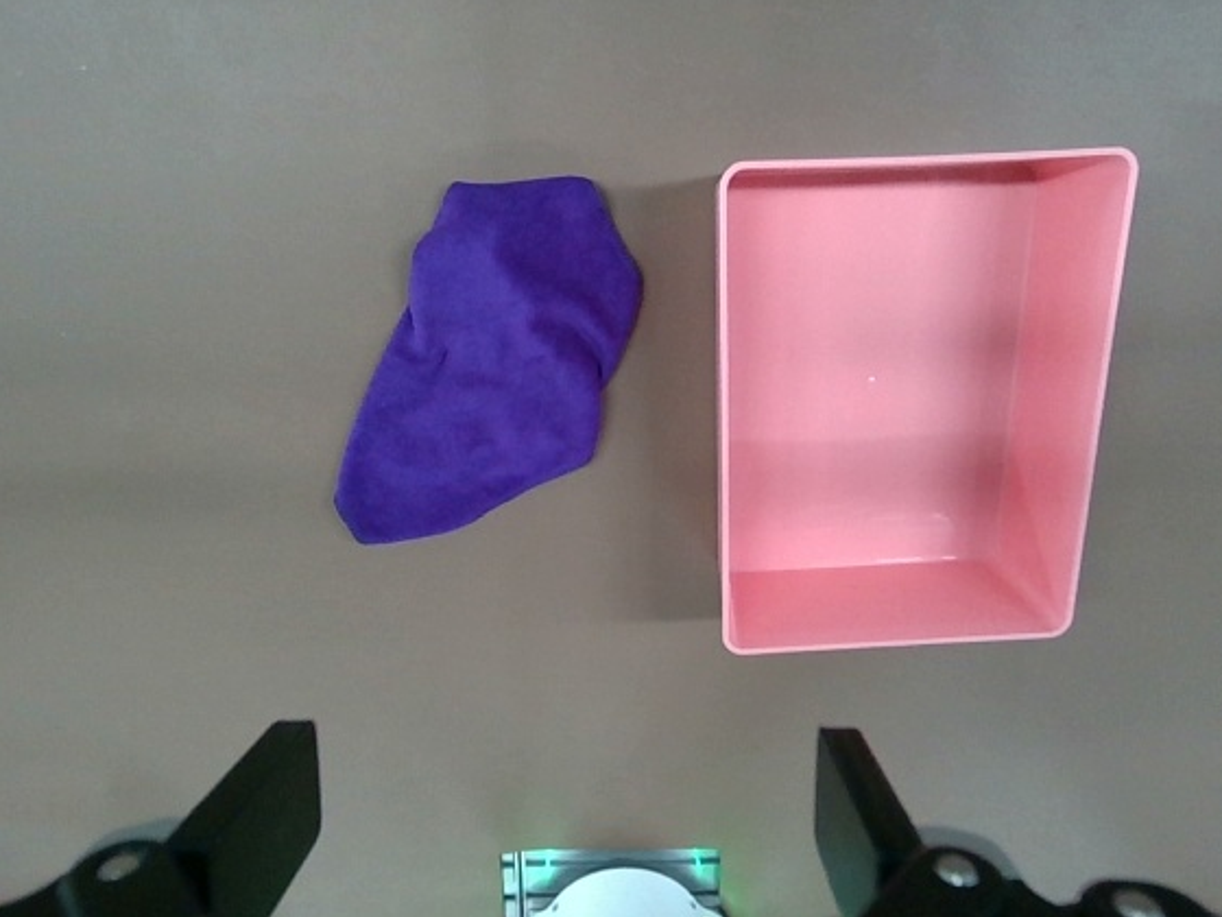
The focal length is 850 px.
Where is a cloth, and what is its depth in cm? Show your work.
Position in the image: (498, 359)
Opposite edges: (440, 533), (565, 176)
Size in the image = √((565 − 440)² + (533 − 176)²) = 378 px
Actual size ≈ 28.1 cm
Distance from the camera = focal length × actual size / size in the image = 850 × 28.1 / 378 = 63.2 cm
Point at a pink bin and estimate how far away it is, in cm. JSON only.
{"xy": [1063, 387], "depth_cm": 56.0}
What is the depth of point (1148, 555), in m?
0.672
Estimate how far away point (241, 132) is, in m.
0.555
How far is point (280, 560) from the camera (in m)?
0.658
